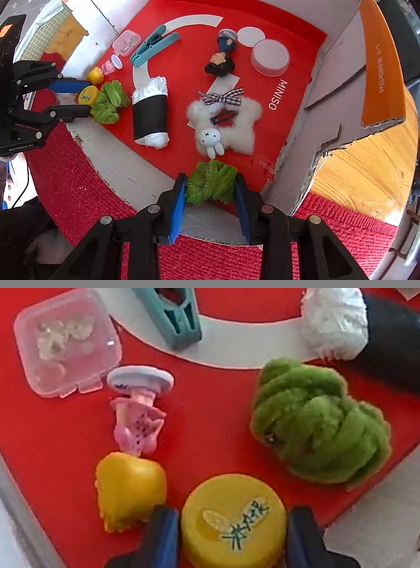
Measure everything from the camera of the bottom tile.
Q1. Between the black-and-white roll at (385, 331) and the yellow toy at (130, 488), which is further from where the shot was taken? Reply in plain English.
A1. The black-and-white roll lies farther out.

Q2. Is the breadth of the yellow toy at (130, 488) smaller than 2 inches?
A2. Yes

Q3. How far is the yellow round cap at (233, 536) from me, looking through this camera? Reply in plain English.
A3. I'd estimate 4.7 inches.

